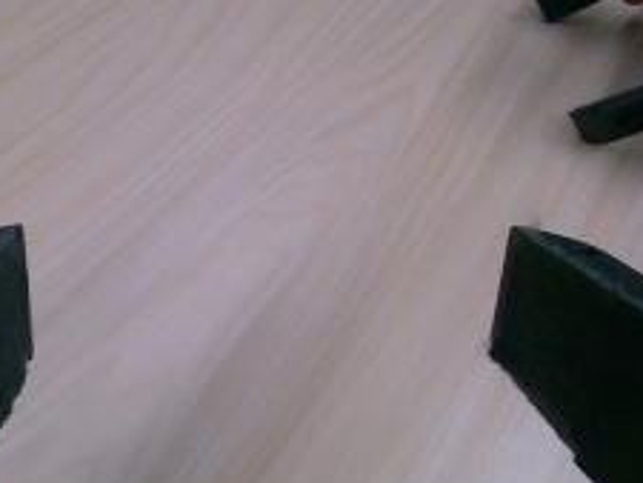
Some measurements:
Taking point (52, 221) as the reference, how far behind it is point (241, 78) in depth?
~6.7 cm.
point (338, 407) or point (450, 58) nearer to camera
Point (338, 407).
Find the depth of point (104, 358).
~22.8 cm.
